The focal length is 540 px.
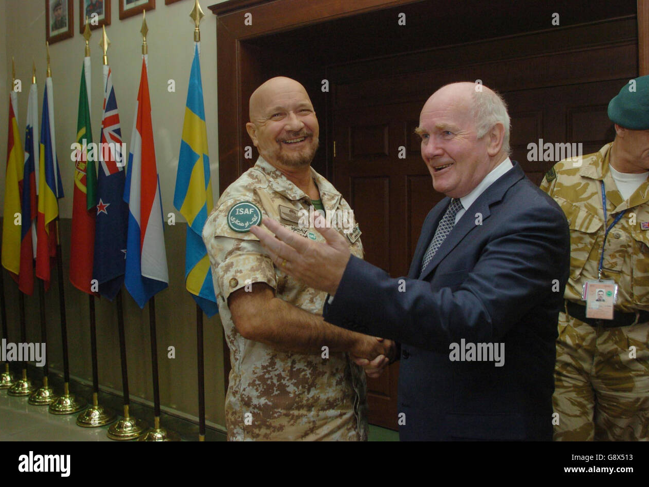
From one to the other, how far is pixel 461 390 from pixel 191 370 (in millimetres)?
2179

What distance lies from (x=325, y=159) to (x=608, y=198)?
1569 mm

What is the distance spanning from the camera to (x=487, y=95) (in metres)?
1.26

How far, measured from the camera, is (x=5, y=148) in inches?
164

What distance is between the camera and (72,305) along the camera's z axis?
3.80 meters

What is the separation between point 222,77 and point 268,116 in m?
1.21

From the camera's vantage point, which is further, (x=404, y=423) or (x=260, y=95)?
(x=260, y=95)

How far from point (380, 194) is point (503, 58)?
872mm

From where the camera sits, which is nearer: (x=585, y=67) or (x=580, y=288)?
(x=580, y=288)

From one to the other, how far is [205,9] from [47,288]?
2039mm

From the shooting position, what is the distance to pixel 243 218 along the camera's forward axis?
4.45ft

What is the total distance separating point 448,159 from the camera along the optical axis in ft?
4.14

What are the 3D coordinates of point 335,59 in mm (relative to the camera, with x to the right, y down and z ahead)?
(57, -978, 2875)

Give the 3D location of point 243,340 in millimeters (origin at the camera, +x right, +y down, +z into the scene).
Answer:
(-225, 267, 1495)

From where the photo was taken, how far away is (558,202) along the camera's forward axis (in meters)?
1.83

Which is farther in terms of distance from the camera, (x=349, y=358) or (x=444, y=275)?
(x=349, y=358)

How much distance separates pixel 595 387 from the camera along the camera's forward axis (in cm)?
177

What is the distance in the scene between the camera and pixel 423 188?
2.69 meters

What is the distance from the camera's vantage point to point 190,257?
8.37ft

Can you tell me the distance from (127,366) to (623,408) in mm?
2789

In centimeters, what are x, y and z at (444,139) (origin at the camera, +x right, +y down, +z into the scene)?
(28, -25, 127)

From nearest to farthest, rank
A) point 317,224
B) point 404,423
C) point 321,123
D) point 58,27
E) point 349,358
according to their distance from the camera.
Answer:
point 317,224, point 404,423, point 349,358, point 321,123, point 58,27

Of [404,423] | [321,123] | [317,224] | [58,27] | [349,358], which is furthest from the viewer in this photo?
[58,27]
